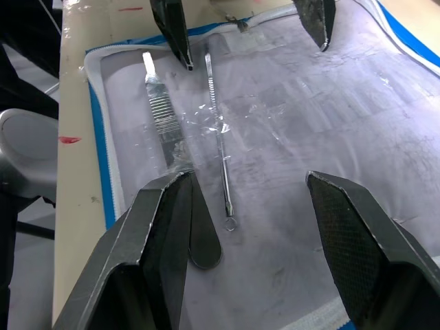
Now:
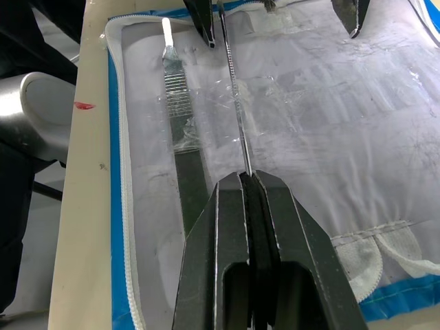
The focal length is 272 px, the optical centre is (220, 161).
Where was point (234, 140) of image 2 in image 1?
[223, 159]
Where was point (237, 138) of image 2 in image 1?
[226, 156]
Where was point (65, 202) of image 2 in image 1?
[58, 241]
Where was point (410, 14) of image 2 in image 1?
[372, 24]
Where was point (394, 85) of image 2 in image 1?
[368, 91]
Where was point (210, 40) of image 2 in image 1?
[188, 64]
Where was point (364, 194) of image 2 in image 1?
hidden
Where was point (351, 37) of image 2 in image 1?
[322, 50]
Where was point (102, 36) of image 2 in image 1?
[80, 68]
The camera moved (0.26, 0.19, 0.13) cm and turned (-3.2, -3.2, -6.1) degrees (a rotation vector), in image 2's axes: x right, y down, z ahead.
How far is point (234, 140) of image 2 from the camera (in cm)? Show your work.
Match in image 1: (223, 159)
Lens distortion: small
With the camera's turn undone = (223, 159) rotated by (3.2, 3.2, 6.1) degrees = (239, 145)
Parallax in x = 239 - 234 = 5 px, too small to triangulate
Depth by eye ~ 11.3 cm
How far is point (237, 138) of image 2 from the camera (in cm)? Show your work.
Match in image 1: (226, 156)
Lens distortion: small
With the camera's turn undone = (226, 156) rotated by (3.2, 3.2, 6.1) degrees = (243, 142)
Parallax in x = 243 - 237 = 6 px, too small to triangulate
Depth by eye ~ 11.4 cm
